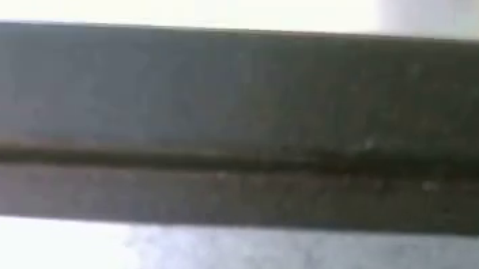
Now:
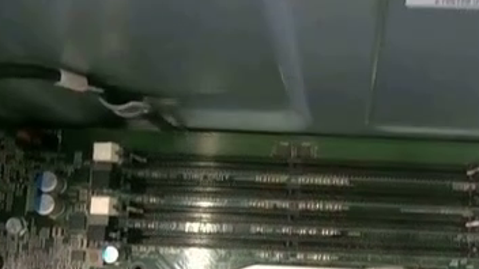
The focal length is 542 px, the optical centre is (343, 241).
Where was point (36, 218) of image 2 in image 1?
out of view
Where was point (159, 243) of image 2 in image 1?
out of view
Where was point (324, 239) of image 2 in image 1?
out of view
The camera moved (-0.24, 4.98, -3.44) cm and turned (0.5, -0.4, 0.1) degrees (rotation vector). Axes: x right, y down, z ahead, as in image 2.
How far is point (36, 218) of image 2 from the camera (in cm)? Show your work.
In image 1: out of view, so can't triangulate
Depth ≈ 21.4 cm
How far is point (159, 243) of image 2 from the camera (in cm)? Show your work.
In image 1: out of view, so can't triangulate
Depth ≈ 21.2 cm
